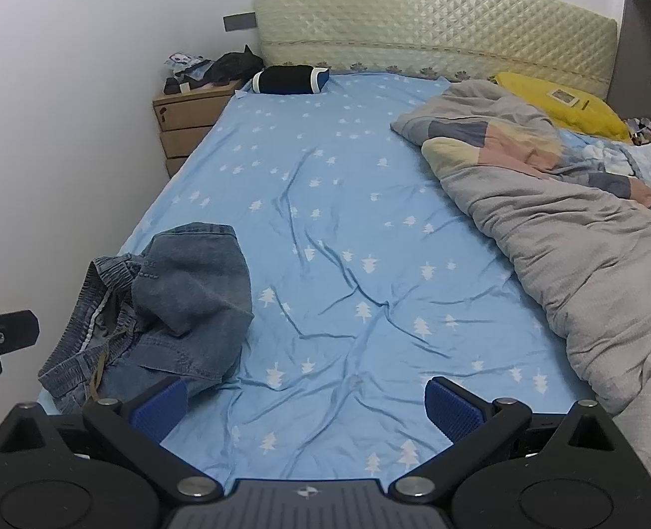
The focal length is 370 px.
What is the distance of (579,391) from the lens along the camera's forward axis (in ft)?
1.599

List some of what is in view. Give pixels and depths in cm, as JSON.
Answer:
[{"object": "quilted headboard", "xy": [436, 37], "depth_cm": 135.4}, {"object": "grey patchwork quilt", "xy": [585, 241], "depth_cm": 54.6}, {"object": "black roll pillow", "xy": [289, 79], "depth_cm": 136.9}, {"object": "yellow pillow", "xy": [560, 104], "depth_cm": 119.0}, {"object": "wooden nightstand", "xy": [184, 121], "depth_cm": 151.2}]

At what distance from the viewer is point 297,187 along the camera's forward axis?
0.883 metres

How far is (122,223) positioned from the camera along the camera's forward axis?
54.10 inches

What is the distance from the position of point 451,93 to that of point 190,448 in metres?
1.327

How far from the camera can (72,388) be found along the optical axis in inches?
18.46

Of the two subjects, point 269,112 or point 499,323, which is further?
point 269,112

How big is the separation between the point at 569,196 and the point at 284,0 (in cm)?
140.7

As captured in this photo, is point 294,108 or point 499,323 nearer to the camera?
point 499,323

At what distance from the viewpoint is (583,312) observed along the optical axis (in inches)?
19.06

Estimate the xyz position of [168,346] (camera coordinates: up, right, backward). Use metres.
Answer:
(-0.114, -0.221, -0.488)

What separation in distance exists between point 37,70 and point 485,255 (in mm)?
1329

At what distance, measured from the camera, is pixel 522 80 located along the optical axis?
1307 millimetres

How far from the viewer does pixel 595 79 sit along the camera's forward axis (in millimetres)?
1257

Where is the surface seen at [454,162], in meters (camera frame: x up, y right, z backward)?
(0.227, 0.284, -0.774)

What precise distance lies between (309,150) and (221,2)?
1.128 m

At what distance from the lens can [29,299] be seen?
0.894 m

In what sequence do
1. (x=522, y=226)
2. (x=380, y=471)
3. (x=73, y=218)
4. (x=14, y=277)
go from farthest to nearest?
(x=73, y=218) > (x=14, y=277) > (x=522, y=226) > (x=380, y=471)
